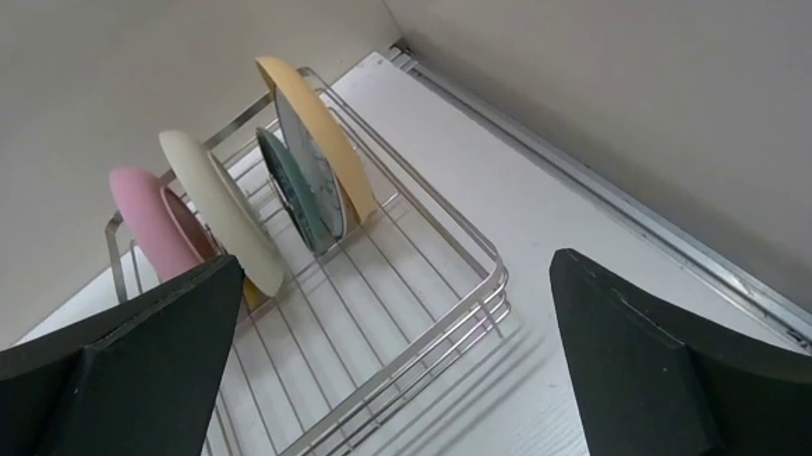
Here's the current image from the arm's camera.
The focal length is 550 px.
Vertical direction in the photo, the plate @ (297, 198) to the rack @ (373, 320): down.
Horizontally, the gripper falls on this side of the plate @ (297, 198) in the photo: right
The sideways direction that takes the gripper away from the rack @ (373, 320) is right.
